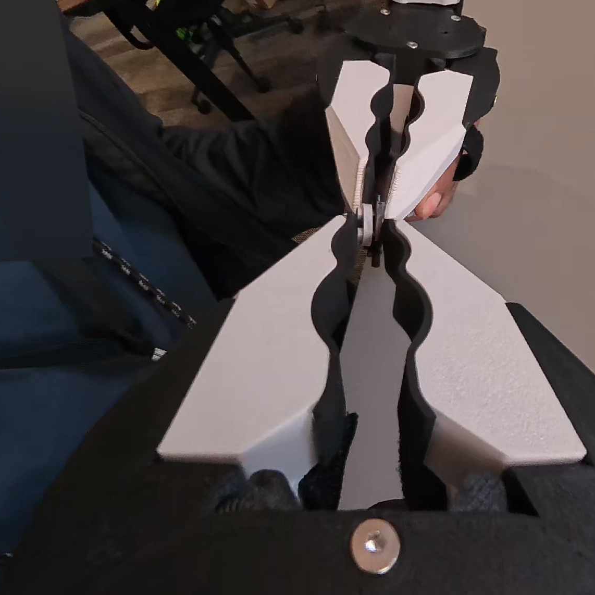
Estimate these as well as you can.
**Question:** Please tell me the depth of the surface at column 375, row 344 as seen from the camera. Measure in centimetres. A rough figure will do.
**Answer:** 31cm.

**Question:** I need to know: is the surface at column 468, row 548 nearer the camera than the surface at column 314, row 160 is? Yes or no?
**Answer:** Yes.

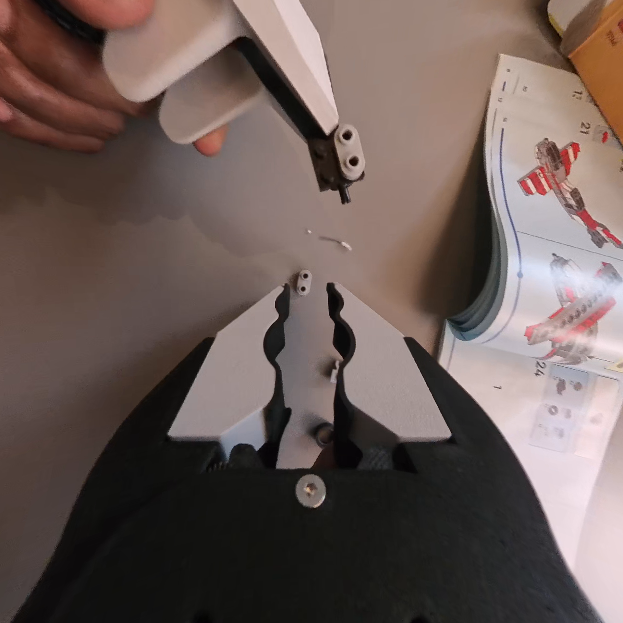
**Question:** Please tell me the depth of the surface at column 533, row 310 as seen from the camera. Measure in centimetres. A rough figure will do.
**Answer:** 13cm.

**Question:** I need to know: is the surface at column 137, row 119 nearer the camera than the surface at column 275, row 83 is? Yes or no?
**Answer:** No.

